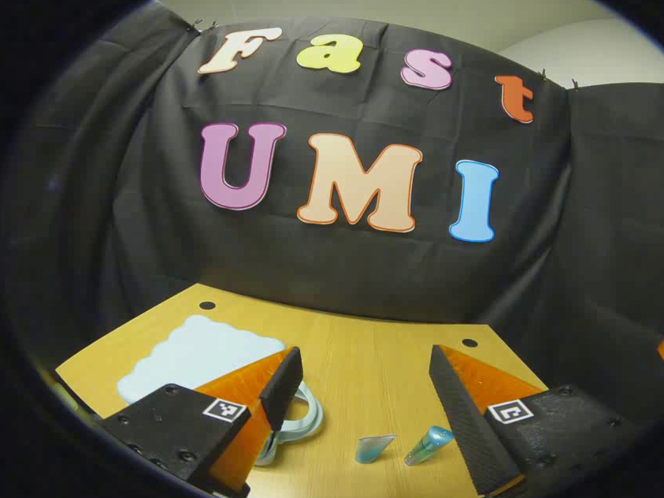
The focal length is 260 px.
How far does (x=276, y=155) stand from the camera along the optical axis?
0.71m

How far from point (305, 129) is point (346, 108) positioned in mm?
146

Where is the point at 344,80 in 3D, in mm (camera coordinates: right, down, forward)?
(16, -599, 629)

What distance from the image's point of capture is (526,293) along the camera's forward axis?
28.72 inches

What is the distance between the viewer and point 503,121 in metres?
0.63

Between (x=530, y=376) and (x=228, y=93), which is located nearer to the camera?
(x=530, y=376)

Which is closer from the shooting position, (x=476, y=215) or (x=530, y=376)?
(x=530, y=376)

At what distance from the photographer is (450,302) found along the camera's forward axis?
2.550ft

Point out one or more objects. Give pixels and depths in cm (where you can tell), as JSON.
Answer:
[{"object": "slim bottle", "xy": [430, 444]}, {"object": "wooden table", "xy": [370, 363], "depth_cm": 59.0}, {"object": "small wedge-shaped tube", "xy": [374, 447]}, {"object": "pale blue suitcase", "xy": [197, 355]}]

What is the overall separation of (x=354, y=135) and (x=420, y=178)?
248 millimetres

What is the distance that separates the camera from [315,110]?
2.153 ft

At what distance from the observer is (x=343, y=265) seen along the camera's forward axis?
2.595 ft

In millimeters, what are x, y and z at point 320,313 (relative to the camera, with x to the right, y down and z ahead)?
(-42, 247, 832)

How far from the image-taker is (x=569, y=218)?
610 millimetres

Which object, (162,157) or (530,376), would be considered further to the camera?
(162,157)

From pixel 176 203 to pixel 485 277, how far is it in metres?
1.13

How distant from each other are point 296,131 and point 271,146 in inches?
3.67

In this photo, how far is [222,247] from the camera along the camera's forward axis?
815 mm
